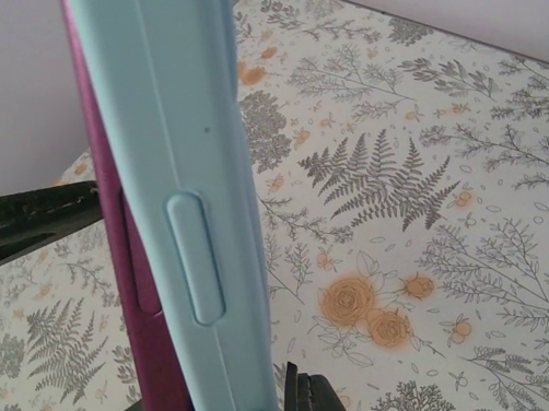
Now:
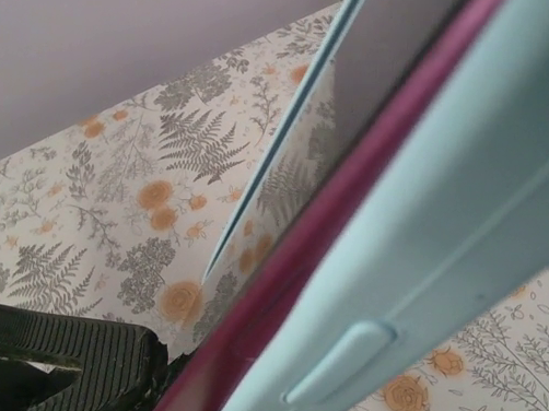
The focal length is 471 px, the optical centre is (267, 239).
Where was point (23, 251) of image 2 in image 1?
[30, 319]
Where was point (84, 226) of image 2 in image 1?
[76, 278]
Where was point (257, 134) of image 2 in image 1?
hidden
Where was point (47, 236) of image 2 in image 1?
[47, 298]
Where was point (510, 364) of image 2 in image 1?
[474, 269]
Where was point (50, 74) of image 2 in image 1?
[8, 155]
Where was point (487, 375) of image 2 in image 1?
[456, 286]
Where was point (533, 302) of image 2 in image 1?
[481, 206]
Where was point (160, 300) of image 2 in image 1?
hidden
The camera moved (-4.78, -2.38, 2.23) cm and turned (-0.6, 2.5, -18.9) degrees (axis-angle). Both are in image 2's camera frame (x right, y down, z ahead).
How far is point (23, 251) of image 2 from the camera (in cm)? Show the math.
In image 1: (30, 319)
Lens distortion: small
With the camera's turn undone = (30, 319) rotated by (0.6, -2.5, 18.9) degrees = (-9, 230)
Disparity in x = -9 - 23 = -32 px
Pixels from centre = -9 - 267 = -276 px
Depth = (focal length × move right - pixels from centre × move ahead) / disparity = (471 × (-4.78) - (-276) × 2.23) / (-32) = (-2251.38 - (-615.48)) / (-32) = -1635.9 / (-32) = 51.1 cm
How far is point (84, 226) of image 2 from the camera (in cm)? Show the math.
In image 1: (76, 278)
Lens distortion: small
With the camera's turn undone = (76, 278) rotated by (0.6, -2.5, 18.9) degrees = (50, 205)
Disparity in x = 50 - 84 = -34 px
Pixels from centre = 50 - 267 = -217 px
Depth = (focal length × move right - pixels from centre × move ahead) / disparity = (471 × (-4.78) - (-217) × 2.23) / (-34) = (-2251.38 - (-483.91)) / (-34) = -1767.47 / (-34) = 52.0 cm
